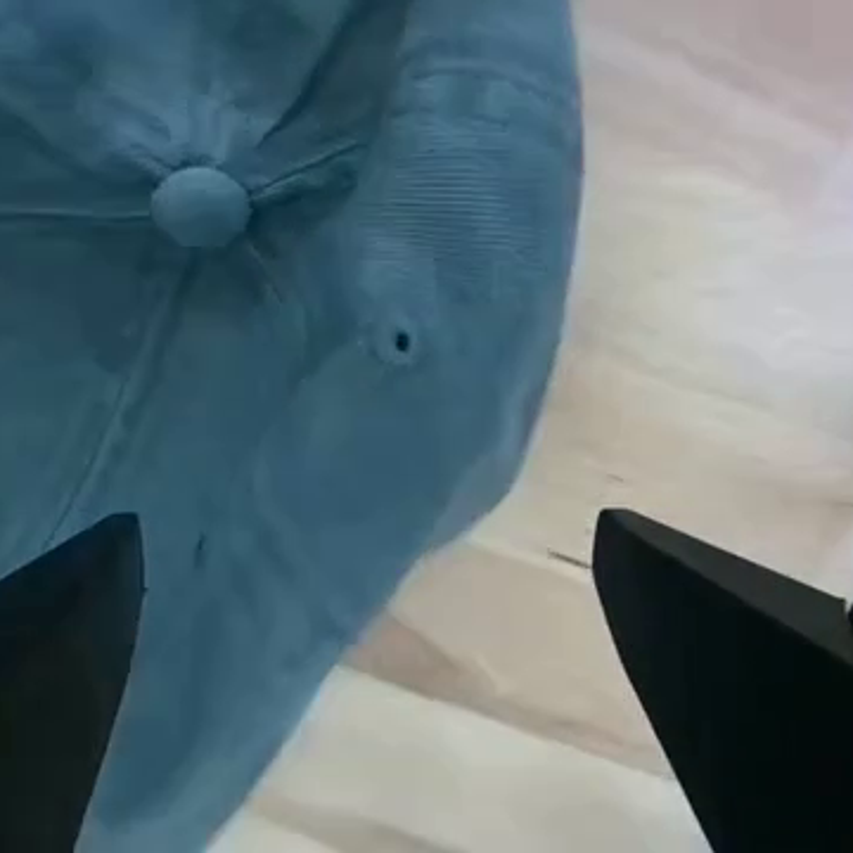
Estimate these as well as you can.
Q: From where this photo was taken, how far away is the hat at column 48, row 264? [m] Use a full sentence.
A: The hat at column 48, row 264 has a depth from the camera of 0.164 meters.
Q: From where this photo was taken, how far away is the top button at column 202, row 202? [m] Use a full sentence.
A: The top button at column 202, row 202 has a depth from the camera of 0.154 meters.
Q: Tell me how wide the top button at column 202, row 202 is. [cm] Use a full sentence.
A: To grasp the top button at column 202, row 202, the gripper must open about 1.7 centimeters.
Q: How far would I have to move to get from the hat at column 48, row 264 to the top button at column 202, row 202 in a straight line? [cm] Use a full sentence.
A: distance from the hat at column 48, row 264 to the top button at column 202, row 202 is roughly 3.7 centimeters
